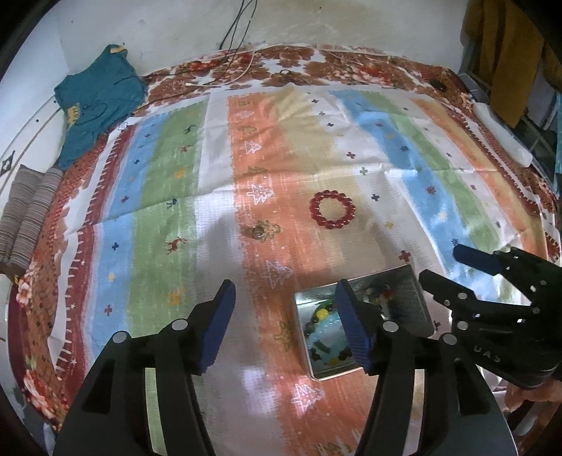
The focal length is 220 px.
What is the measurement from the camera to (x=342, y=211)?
1.094 feet

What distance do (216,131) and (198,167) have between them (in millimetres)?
122

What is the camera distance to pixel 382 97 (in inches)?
22.66

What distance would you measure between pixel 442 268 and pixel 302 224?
233 mm

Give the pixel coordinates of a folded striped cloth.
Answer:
(27, 220)

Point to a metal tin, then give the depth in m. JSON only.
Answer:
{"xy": [414, 281], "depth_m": 0.207}

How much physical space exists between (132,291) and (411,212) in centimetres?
46.2

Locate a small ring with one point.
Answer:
[259, 232]

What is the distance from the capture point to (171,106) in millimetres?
529

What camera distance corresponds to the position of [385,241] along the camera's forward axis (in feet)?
1.001

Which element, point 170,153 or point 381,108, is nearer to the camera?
point 170,153

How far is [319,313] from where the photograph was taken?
245mm

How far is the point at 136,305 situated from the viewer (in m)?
0.241

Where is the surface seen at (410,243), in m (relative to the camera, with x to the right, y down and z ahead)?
(0.198, 0.019, 0.298)

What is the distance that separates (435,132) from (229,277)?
68.1cm

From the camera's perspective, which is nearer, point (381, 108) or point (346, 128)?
point (346, 128)

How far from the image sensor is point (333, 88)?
58.0 centimetres

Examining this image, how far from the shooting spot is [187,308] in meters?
0.244

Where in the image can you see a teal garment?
(95, 102)

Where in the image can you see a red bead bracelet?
[332,209]

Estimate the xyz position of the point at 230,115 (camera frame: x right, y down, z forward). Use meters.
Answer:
(-0.135, -0.289, 0.471)

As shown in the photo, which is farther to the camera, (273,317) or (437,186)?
(437,186)

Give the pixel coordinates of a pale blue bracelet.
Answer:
(325, 332)
